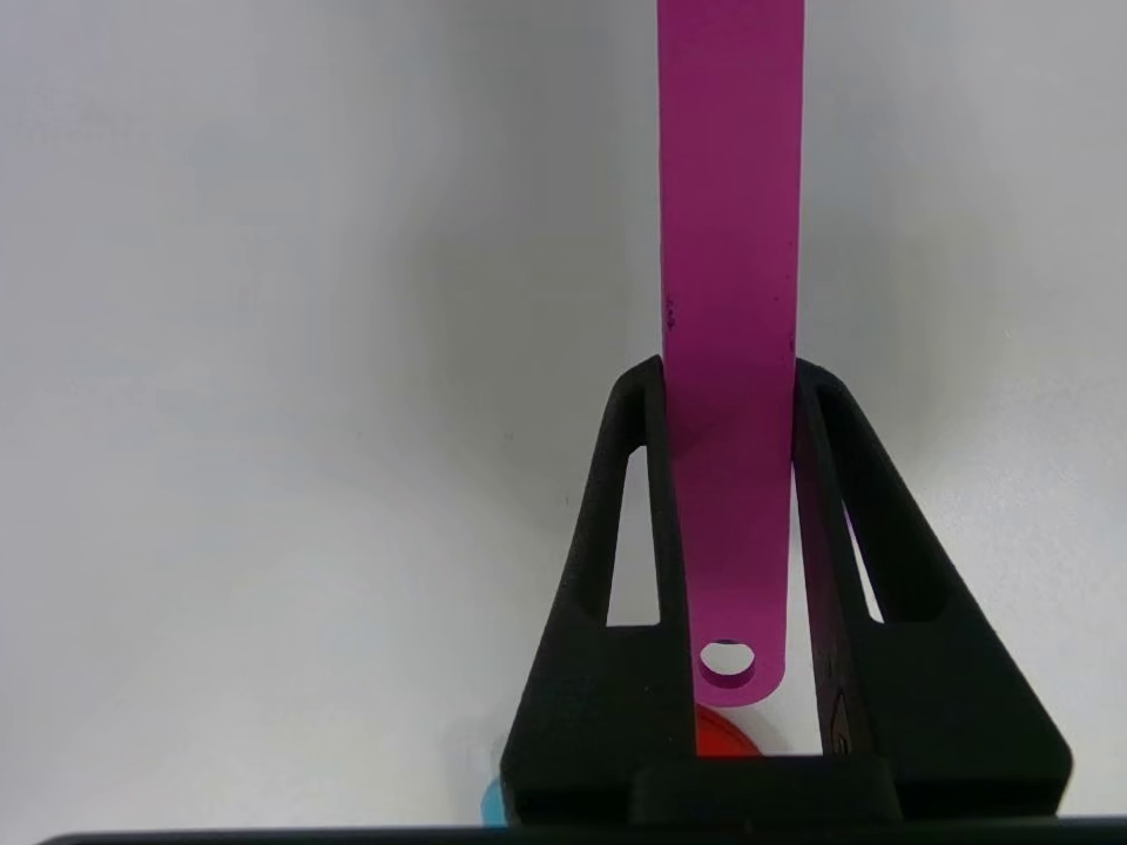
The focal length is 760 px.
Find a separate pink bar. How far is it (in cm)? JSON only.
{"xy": [731, 39], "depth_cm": 10.2}
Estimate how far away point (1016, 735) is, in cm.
6.8
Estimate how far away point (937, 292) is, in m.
0.15
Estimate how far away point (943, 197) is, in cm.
14.3
